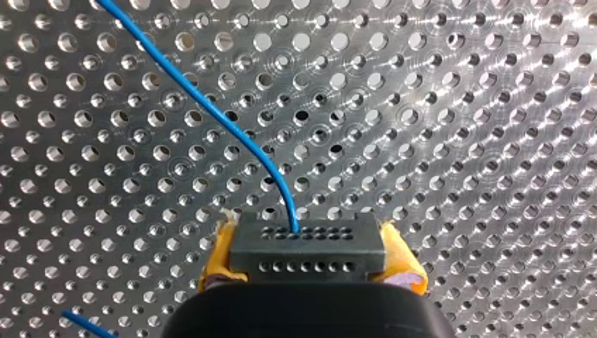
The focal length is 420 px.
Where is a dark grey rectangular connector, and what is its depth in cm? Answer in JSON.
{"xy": [334, 252], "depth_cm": 11.1}
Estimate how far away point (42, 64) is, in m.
0.22
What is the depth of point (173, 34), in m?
0.22
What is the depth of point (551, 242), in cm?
27.1
